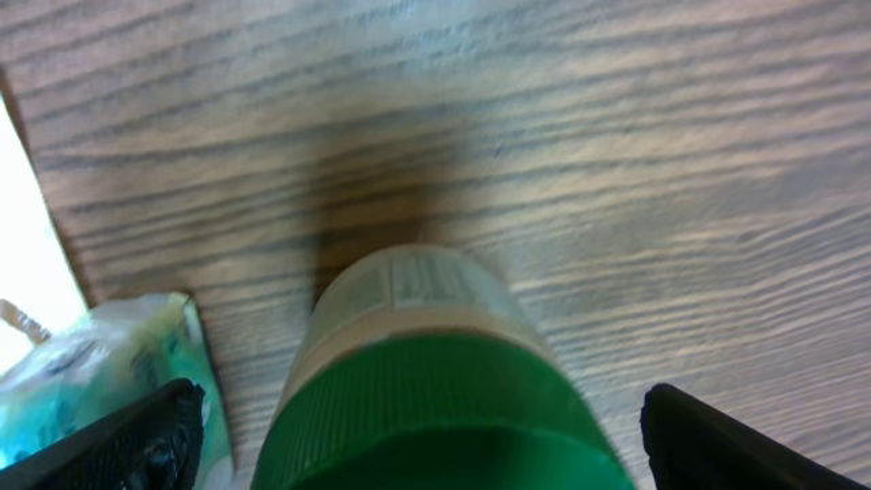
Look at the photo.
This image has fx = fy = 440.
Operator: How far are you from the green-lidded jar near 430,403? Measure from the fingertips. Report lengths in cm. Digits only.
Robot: 3.0
